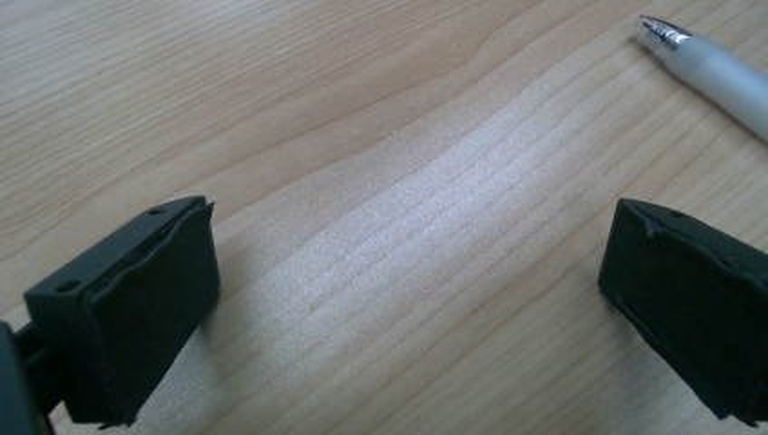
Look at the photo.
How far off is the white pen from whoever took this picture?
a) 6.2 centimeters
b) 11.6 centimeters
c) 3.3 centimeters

b) 11.6 centimeters

